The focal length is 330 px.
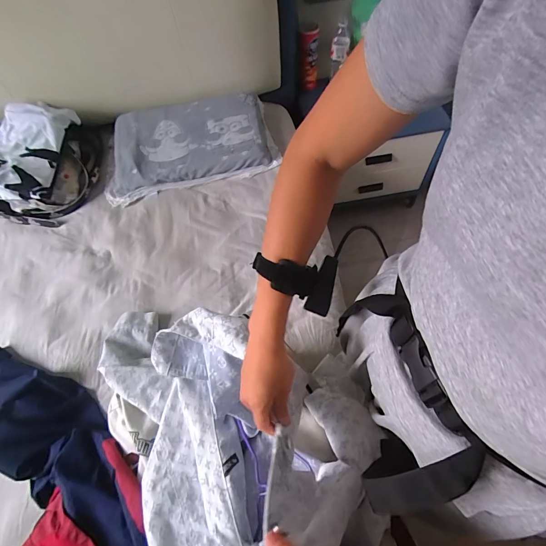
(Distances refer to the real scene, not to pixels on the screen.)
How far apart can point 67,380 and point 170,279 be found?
343 millimetres

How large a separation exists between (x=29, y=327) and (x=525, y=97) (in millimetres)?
1064

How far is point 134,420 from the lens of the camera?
66.3 cm

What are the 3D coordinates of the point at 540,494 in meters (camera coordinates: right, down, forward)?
(0.215, 0.178, 0.268)

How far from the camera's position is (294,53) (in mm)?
1197

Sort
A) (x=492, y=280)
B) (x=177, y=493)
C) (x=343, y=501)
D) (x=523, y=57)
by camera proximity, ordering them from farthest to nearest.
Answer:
1. (x=177, y=493)
2. (x=343, y=501)
3. (x=492, y=280)
4. (x=523, y=57)

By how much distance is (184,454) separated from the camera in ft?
1.94

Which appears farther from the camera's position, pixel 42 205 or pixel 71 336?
pixel 42 205

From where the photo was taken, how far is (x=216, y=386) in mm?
531

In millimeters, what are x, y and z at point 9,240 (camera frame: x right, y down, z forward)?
(-822, -101, 1041)

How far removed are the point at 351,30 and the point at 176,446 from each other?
138.3 cm

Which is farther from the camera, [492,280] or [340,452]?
[340,452]

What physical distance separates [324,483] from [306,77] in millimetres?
1326

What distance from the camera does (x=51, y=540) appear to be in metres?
0.59

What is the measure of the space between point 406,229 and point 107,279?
4.214 feet

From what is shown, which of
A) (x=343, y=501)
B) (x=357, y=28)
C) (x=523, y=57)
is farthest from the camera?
(x=357, y=28)

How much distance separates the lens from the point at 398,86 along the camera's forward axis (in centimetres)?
22.9

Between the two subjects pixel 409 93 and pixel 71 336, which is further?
pixel 71 336

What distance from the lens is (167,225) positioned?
3.404ft

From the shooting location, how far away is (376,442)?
46.6cm

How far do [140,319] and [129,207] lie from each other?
42.1 centimetres

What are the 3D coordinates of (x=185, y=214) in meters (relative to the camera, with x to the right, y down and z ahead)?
(-0.275, -0.185, 1.049)

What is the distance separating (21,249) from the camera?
1033mm
